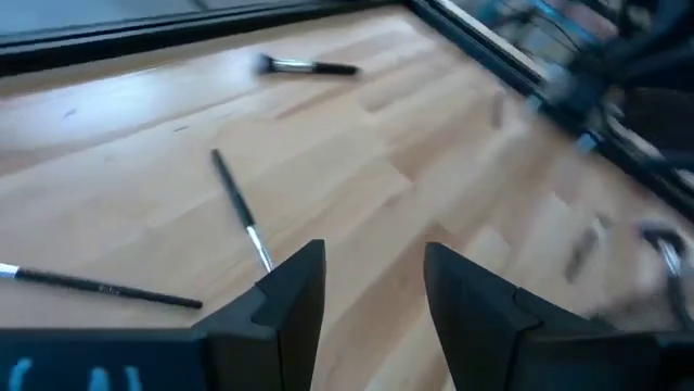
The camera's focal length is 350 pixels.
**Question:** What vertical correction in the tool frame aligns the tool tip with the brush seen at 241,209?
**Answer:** 4.6 cm down

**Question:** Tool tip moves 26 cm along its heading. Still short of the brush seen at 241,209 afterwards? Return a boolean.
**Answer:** False

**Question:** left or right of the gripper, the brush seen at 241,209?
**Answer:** left

